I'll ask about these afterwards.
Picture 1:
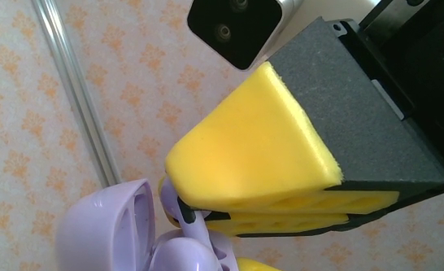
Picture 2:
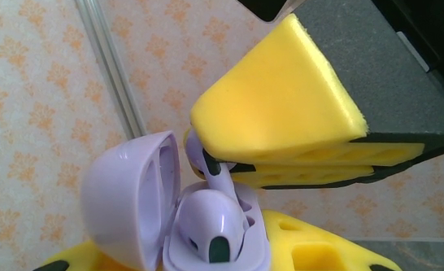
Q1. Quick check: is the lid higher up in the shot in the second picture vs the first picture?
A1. yes

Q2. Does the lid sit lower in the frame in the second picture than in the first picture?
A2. no

